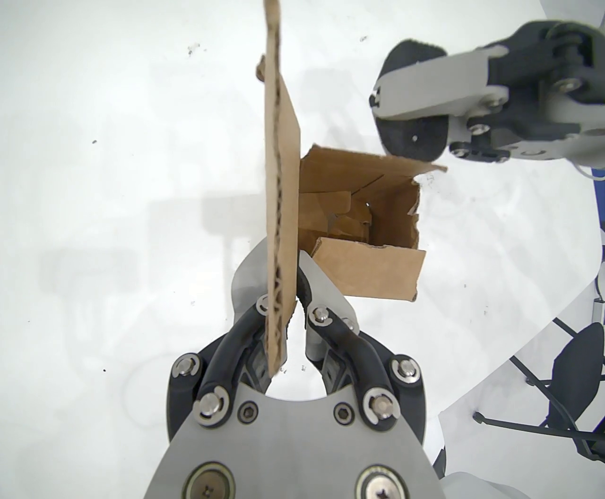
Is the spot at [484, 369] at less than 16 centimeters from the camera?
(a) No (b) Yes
(a) No
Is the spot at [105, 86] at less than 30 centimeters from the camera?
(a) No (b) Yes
(b) Yes
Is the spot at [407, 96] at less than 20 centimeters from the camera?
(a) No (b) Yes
(b) Yes
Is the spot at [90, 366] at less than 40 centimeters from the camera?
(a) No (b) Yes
(b) Yes
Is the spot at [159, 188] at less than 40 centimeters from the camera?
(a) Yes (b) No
(a) Yes
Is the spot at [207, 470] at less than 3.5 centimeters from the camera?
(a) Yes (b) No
(b) No
